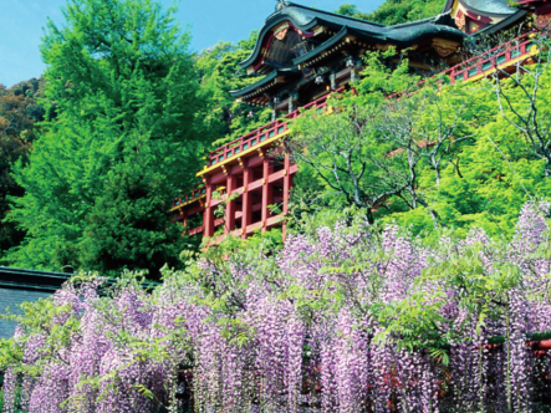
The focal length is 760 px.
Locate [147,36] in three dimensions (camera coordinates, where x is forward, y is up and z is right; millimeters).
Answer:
(23999, 5395, -4069)

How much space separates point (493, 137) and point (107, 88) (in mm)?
13820

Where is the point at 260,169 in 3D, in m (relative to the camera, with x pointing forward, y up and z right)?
(27.85, 1.35, -0.55)

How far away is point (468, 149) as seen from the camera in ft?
47.2

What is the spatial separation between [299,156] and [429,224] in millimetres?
5065

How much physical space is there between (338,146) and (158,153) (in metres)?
8.66

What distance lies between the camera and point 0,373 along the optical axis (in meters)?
13.1

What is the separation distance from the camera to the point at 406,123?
49.4ft

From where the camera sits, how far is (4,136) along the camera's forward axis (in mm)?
33412

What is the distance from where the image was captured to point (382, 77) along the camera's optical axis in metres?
18.8

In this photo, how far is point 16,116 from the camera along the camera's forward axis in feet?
127

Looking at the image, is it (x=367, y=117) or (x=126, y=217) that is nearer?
(x=367, y=117)

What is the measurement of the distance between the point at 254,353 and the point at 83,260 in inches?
510

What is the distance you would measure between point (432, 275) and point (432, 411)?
3.98 feet

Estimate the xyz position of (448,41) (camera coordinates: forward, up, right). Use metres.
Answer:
(25.26, 5.54, 5.82)

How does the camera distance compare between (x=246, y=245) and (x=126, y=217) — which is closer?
(x=246, y=245)

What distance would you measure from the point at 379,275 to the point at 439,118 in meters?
7.99

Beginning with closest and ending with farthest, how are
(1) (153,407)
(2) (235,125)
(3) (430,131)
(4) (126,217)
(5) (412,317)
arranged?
(5) (412,317), (1) (153,407), (3) (430,131), (4) (126,217), (2) (235,125)

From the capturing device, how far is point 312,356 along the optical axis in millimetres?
7491

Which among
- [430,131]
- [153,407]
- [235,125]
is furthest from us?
[235,125]

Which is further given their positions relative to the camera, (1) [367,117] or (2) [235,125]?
(2) [235,125]

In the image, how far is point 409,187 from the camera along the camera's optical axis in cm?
1422

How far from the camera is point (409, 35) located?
24225mm
